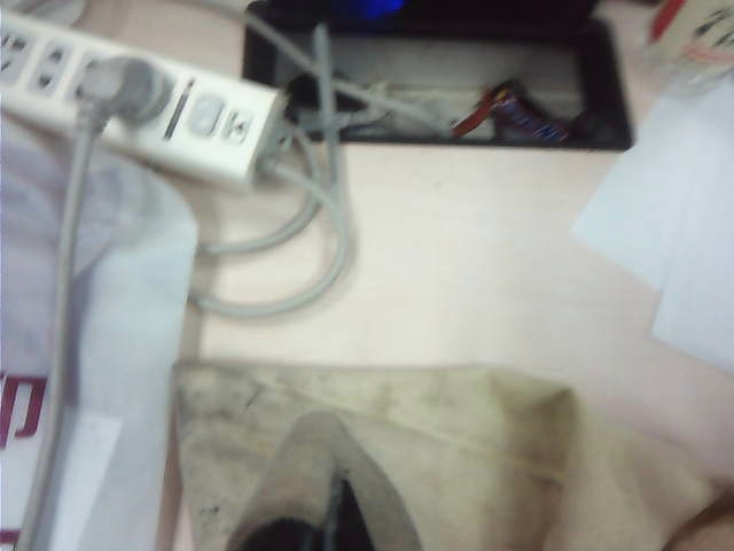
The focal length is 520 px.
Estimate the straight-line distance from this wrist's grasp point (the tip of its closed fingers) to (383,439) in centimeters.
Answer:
18.7

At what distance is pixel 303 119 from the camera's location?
33.3 centimetres

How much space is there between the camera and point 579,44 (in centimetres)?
37.8

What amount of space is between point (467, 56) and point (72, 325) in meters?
0.301

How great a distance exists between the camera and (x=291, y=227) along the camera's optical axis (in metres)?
0.312

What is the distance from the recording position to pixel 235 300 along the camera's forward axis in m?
0.301

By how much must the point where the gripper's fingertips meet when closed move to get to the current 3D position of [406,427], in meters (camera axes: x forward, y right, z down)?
(0.182, 0.025, 0.042)

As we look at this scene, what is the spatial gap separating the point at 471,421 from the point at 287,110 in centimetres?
22.0

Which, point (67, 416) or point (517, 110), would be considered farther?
point (517, 110)

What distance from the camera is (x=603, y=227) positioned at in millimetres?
331

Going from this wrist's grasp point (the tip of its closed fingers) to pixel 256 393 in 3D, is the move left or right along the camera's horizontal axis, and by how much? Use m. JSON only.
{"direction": "left", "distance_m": 0.056}

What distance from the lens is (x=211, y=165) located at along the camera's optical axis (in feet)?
0.921

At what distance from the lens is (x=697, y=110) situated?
0.364 metres

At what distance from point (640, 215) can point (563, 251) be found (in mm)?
59

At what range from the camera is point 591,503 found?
26.0cm

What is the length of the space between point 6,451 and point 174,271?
0.111 metres

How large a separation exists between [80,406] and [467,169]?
10.08 inches

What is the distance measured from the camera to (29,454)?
0.240 m

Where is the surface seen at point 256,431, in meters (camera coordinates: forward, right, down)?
(0.276, -0.064, 0.082)

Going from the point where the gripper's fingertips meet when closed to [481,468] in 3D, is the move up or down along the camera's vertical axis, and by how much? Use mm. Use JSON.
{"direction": "down", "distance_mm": 61}

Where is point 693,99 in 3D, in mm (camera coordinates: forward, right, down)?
(367, 222, -125)

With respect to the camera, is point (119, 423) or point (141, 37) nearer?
point (119, 423)

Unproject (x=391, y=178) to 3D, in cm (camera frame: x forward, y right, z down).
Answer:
(33.3, 1.0, -6.3)

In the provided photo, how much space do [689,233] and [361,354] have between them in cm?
22.3
